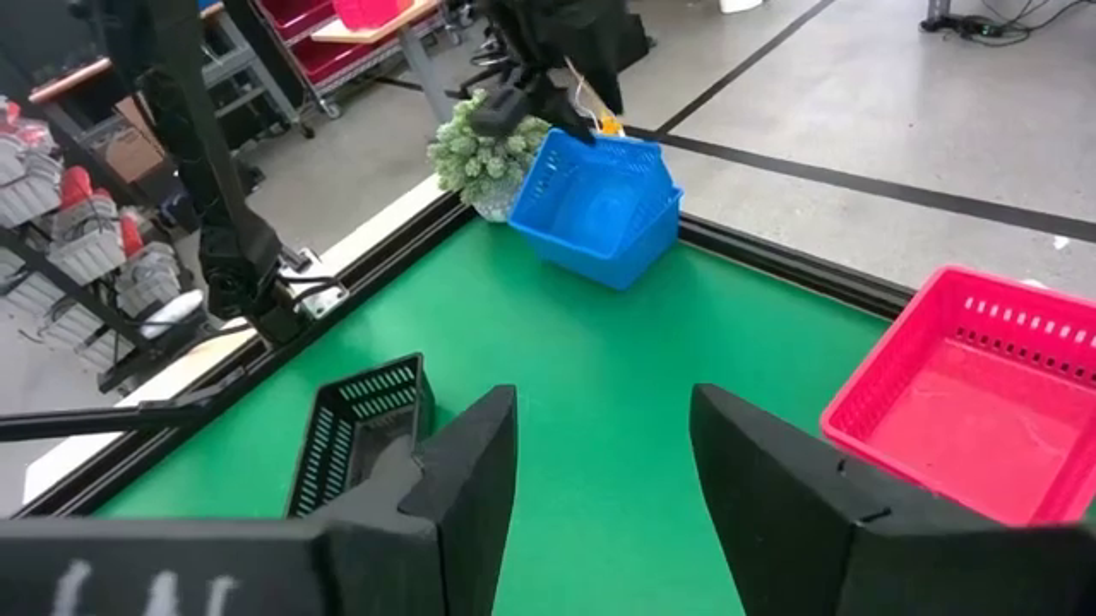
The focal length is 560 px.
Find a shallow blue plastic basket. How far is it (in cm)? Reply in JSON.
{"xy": [600, 197], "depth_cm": 61.9}
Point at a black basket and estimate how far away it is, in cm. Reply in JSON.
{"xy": [374, 408], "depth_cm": 53.0}
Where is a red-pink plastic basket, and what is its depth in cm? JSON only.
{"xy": [964, 404], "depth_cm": 35.3}
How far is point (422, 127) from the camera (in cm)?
339.2
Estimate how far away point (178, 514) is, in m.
0.545
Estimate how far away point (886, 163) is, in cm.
177.7
